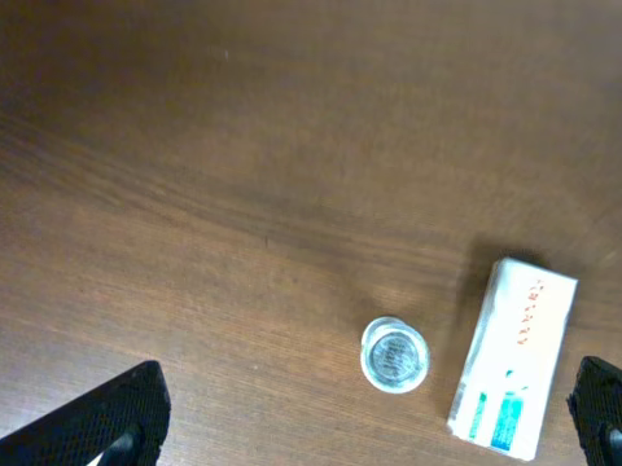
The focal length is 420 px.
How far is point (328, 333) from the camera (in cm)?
30.9
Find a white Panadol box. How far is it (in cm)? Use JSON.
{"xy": [498, 409], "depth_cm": 27.1}
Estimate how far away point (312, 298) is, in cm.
31.4
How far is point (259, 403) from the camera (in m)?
0.30
